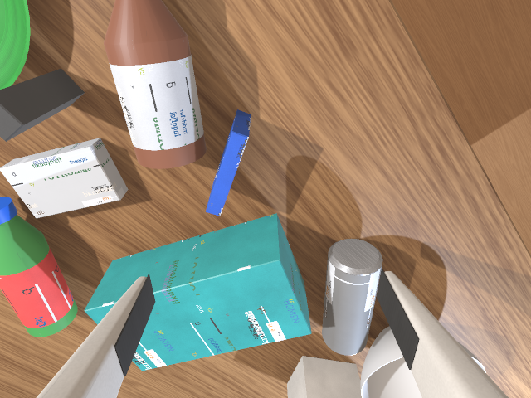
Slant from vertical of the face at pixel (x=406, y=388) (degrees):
30 degrees
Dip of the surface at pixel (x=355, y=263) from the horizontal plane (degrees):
90 degrees
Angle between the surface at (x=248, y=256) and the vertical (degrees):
0 degrees
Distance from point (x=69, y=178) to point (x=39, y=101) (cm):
8.4 cm
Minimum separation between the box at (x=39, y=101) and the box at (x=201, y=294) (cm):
16.0 cm
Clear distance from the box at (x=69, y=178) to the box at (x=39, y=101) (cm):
3.1 cm
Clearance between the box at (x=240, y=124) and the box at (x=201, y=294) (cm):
4.7 cm
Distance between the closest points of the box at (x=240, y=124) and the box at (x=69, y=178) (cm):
8.3 cm
